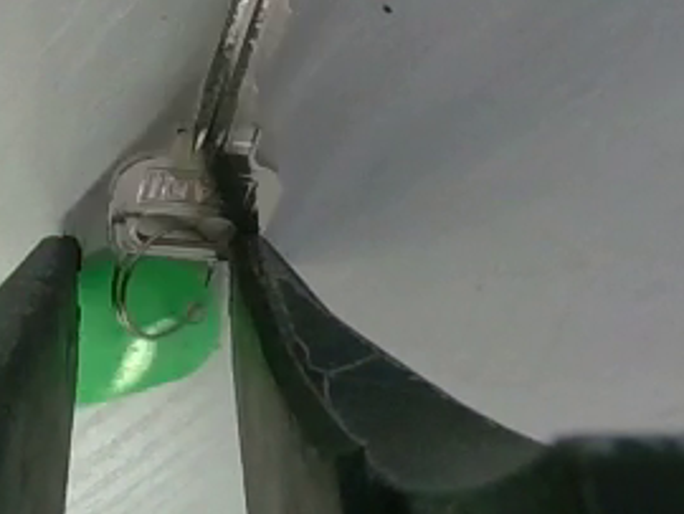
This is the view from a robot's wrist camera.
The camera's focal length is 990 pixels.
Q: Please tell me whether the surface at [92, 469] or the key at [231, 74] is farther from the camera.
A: the surface at [92, 469]
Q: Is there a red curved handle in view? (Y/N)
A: N
